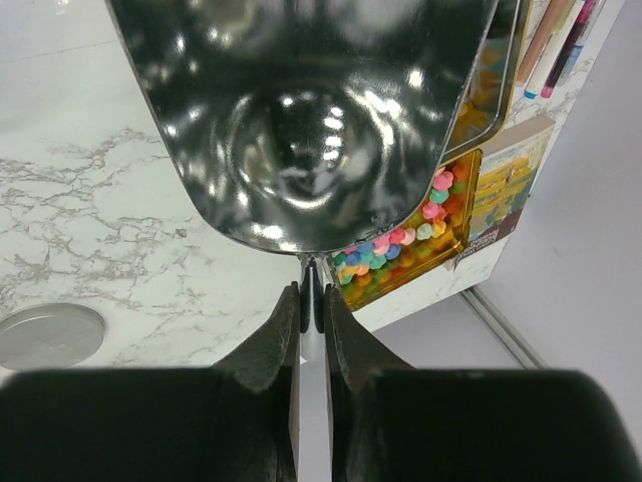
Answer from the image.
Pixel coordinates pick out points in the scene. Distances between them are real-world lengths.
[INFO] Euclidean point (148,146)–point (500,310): 67.5 centimeters
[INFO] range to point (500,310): 73.1 centimeters
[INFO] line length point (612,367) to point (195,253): 56.6 centimeters
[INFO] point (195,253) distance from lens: 36.8 centimeters
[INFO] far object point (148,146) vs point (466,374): Point (148,146)
